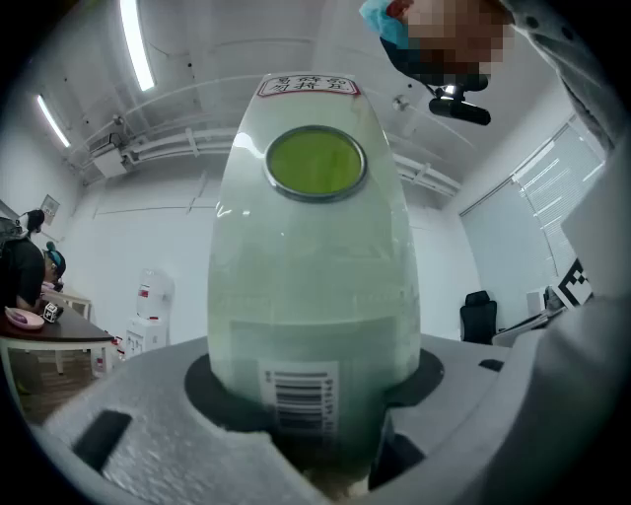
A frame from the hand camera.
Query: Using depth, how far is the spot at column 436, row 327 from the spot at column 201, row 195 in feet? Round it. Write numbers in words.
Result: eleven feet
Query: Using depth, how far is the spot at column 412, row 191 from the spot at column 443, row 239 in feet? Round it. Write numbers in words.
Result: three feet
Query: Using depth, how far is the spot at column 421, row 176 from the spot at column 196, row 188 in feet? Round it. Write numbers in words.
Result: ten feet
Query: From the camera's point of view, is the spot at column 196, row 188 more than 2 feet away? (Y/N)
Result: Y
